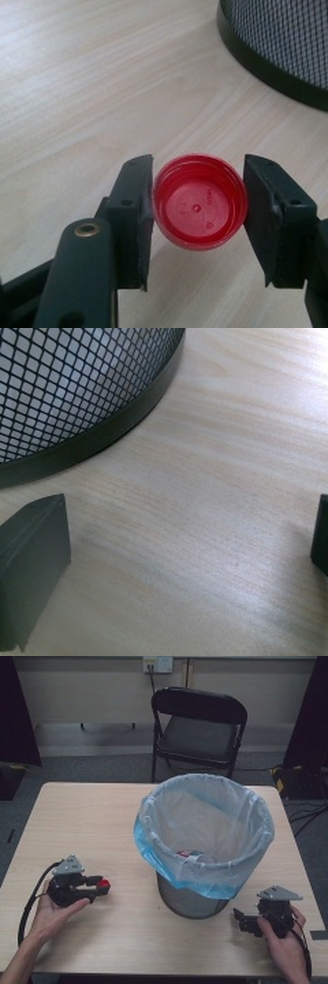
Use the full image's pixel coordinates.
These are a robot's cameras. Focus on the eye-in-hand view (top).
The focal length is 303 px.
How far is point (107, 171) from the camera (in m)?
0.16
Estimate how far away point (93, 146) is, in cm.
16.5
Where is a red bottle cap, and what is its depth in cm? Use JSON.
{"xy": [199, 202], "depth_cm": 9.6}
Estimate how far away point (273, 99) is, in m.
0.21
